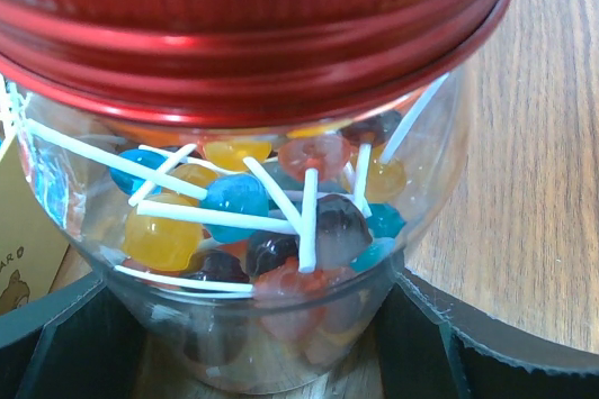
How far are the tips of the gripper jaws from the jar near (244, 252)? approx. 7.9 centimeters
